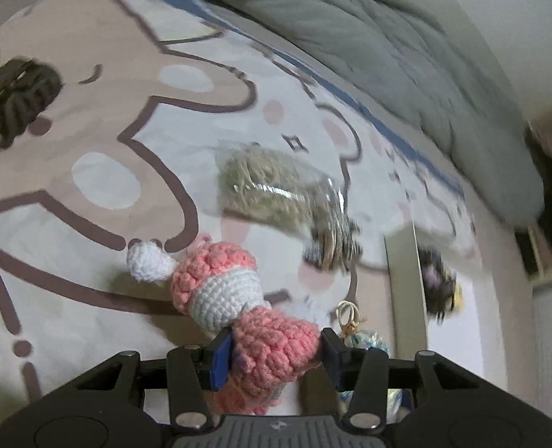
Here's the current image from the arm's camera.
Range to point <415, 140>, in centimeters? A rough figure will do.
65 cm
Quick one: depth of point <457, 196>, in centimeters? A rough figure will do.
61 cm
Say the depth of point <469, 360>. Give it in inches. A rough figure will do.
16 in
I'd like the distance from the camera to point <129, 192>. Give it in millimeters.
214 mm
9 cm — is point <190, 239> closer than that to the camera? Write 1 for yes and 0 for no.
0
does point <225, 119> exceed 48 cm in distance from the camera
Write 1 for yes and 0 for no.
0
